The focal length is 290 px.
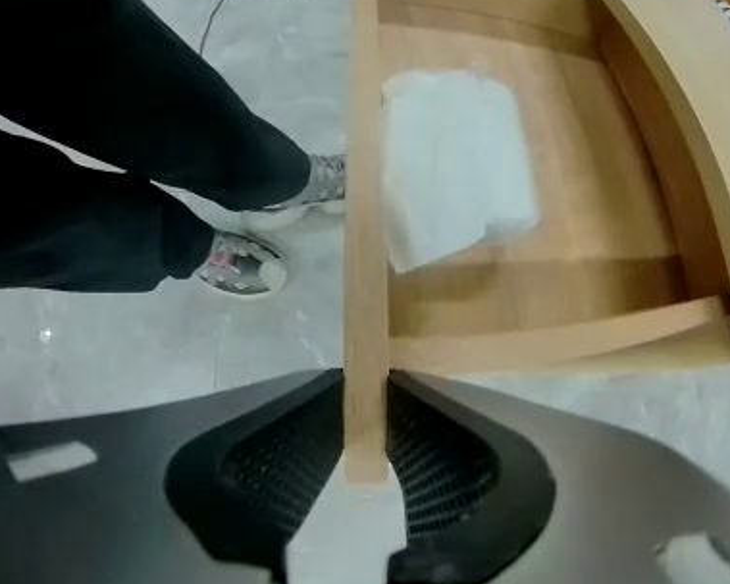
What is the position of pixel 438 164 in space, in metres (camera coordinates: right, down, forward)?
(0.037, -0.062, 0.132)

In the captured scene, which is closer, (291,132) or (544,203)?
(544,203)

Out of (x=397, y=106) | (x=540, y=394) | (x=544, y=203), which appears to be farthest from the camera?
(x=540, y=394)

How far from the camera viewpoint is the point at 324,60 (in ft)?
1.93

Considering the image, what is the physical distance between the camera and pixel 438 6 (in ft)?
0.63

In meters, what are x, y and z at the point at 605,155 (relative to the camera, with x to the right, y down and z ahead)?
(0.202, -0.103, 0.180)

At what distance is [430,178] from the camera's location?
0.13 meters

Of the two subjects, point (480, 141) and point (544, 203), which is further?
point (544, 203)

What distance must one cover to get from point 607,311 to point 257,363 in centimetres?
51.9

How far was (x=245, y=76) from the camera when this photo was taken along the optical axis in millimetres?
586

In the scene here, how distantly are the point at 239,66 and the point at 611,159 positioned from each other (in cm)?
84.3

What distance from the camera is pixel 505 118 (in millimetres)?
135

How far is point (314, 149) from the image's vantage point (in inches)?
22.10

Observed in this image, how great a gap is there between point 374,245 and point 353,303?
0.96 inches

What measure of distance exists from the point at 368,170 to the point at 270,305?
0.46m

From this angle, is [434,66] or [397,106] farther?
[434,66]

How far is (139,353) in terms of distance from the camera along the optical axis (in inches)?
20.61

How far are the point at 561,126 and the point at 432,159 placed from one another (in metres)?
0.15

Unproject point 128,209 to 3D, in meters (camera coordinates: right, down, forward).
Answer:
(-0.306, -0.092, 0.302)

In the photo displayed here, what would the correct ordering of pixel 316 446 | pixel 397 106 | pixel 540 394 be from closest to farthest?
1. pixel 316 446
2. pixel 397 106
3. pixel 540 394

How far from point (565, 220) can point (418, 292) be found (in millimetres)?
118

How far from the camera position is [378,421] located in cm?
11.4

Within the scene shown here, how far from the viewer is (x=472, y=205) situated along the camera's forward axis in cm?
13.4
